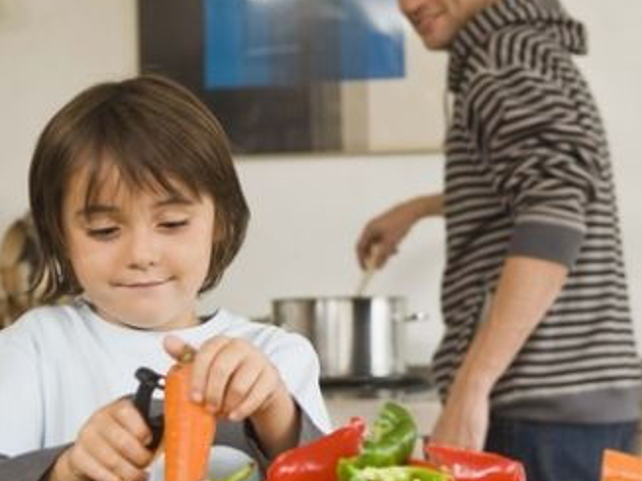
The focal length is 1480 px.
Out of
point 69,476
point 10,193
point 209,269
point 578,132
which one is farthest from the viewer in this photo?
point 10,193

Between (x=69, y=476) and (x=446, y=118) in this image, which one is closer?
(x=69, y=476)

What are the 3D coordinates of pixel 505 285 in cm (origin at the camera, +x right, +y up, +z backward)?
(24, -6, -191)

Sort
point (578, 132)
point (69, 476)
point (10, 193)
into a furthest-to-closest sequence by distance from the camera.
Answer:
1. point (10, 193)
2. point (578, 132)
3. point (69, 476)

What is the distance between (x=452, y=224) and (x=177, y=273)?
35.1 inches

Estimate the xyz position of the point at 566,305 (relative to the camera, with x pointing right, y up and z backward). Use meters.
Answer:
(0.33, -0.09, -1.99)

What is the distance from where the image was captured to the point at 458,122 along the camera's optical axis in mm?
2020

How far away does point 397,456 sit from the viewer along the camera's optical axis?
1.04m

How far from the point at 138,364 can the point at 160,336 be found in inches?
1.2

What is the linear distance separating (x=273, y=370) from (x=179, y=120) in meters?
0.26

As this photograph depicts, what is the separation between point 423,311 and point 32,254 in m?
0.74

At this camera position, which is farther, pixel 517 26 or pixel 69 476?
pixel 517 26

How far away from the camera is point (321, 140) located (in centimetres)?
282

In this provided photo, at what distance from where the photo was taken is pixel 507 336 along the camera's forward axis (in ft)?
6.21

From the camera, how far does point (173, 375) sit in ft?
3.40

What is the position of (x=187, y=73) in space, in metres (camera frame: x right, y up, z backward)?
(-0.26, 0.32, -2.88)

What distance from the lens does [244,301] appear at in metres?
2.86

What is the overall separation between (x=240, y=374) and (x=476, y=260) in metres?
1.00

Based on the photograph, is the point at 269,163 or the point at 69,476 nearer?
the point at 69,476

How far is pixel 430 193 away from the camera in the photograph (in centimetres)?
277

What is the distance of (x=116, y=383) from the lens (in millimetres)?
1286

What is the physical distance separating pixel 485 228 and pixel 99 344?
0.85m

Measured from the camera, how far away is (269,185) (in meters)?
2.85
